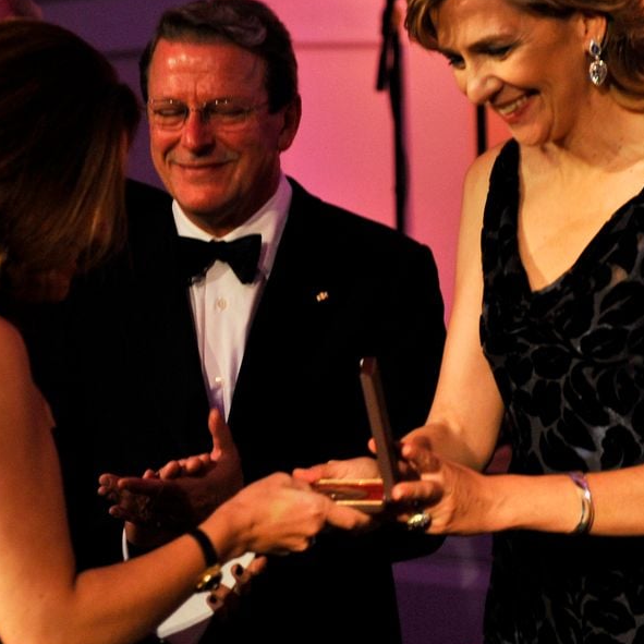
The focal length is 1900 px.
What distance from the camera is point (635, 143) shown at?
2.33 meters

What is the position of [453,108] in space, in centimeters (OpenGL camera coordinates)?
(36, 58, -515)

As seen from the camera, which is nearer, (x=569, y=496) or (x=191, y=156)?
(x=569, y=496)

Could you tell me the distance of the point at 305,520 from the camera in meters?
2.14

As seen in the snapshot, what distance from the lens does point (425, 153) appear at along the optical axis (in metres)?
5.08

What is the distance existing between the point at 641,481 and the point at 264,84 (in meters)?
0.99

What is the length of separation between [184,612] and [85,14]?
7.87ft

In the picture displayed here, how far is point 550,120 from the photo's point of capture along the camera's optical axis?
2330 millimetres

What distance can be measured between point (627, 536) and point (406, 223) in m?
2.57

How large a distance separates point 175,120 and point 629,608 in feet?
3.37

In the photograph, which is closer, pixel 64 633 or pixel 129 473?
pixel 64 633

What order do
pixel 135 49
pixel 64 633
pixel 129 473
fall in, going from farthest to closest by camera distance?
pixel 135 49 > pixel 129 473 > pixel 64 633

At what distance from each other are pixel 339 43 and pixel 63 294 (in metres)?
2.84

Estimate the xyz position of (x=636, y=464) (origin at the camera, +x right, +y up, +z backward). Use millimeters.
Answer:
(373, -169, -2251)

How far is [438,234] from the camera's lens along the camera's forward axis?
5113 millimetres

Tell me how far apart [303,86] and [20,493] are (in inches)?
117

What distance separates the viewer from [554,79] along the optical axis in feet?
7.54

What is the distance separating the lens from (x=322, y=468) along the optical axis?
92.5 inches

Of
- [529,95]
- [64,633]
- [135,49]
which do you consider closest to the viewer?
[64,633]

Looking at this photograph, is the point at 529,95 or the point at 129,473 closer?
the point at 529,95

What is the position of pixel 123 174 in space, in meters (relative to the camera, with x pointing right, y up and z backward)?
(-0.22, 0.16, -2.09)

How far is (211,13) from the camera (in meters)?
2.85

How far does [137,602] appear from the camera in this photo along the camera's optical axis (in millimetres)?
1960
